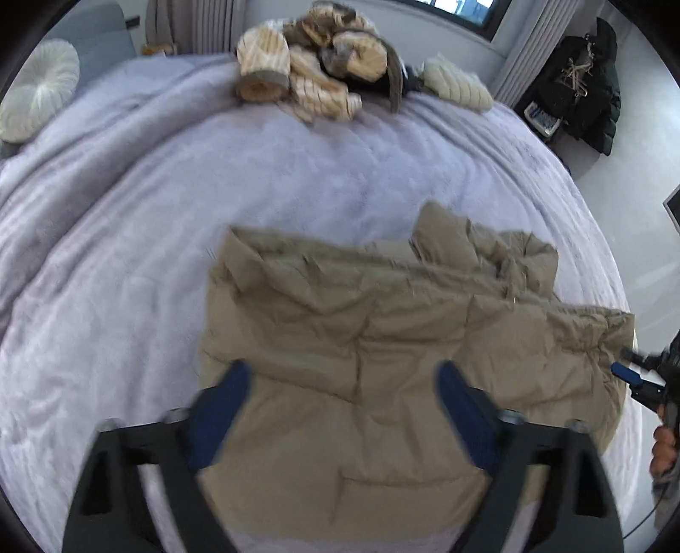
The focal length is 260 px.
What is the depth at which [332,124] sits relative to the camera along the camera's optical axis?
43.3cm

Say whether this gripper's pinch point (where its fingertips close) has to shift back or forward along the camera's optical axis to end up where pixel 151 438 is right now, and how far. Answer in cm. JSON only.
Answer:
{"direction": "back", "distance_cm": 8.0}

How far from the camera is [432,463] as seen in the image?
18.2 centimetres

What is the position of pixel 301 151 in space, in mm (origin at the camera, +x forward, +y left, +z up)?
(385, 63, 220)

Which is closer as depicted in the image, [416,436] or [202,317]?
[416,436]

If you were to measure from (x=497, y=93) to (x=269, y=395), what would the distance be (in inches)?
71.53

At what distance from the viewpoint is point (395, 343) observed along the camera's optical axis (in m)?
0.21

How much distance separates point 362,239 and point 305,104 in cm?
34.2

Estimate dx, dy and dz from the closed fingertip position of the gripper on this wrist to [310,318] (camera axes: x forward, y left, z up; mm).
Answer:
(73, 23, 10)

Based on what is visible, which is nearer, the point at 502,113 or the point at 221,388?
the point at 221,388

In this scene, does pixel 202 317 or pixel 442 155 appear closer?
pixel 202 317

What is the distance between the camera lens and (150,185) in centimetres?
31.1

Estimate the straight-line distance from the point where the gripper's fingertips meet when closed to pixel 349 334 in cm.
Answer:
7.5

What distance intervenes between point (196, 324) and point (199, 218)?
0.14 metres

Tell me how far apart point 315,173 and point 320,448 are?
346mm

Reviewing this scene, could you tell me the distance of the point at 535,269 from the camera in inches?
10.43

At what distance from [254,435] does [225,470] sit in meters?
0.05

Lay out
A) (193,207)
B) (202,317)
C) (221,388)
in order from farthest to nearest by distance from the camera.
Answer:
(193,207)
(202,317)
(221,388)

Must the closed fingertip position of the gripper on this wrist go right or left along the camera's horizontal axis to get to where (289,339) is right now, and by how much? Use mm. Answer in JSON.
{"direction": "left", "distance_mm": 41}

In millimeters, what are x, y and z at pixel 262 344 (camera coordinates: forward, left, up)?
(205, 64, -47)

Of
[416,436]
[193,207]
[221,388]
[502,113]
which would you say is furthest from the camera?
[502,113]

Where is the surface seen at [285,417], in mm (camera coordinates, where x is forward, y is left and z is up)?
(184, 42, -101)

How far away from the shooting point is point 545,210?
1.544 ft

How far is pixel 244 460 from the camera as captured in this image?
0.17 meters

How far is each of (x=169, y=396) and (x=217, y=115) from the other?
52.0cm

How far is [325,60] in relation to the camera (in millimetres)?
421

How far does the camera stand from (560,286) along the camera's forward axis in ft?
1.15
